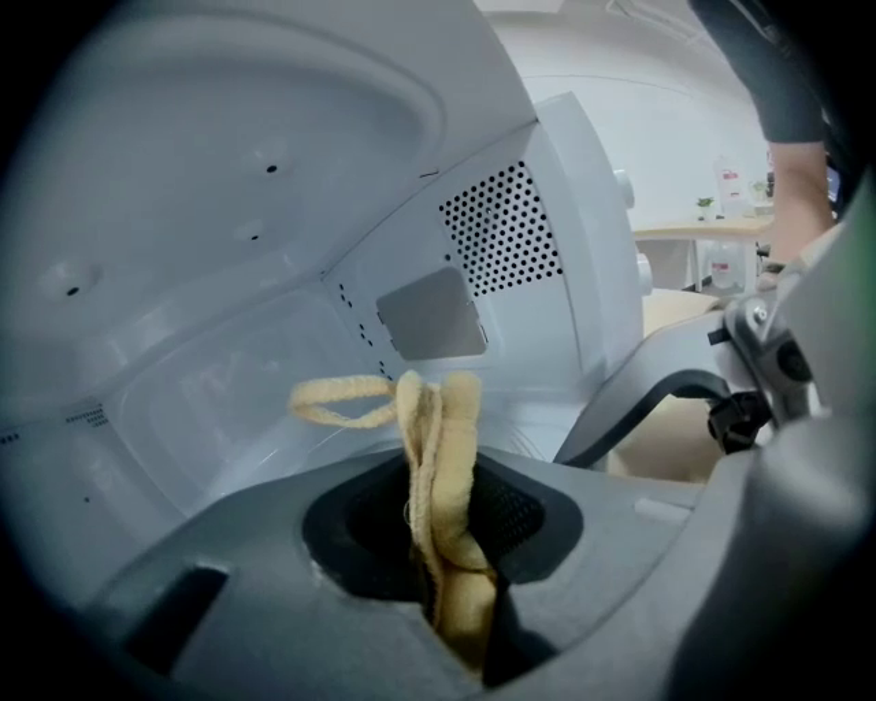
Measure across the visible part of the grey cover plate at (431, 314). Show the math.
Physical span ≈ 6.9 cm
Edges: (413, 280), (448, 356)
Span in pixels = √((448 - 413)² + (356 - 280)²) = 84 px
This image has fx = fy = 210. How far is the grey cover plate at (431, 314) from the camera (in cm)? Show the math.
Distance = focal length · physical span / span in pixels = 210 · 6.9 / 84 = 17.2 cm
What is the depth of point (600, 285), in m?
0.090
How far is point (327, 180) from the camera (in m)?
0.088
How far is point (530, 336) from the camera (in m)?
0.126
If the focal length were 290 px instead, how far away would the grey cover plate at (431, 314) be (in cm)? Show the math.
Distance = focal length · physical span / span in pixels = 290 · 6.9 / 84 = 23.8 cm
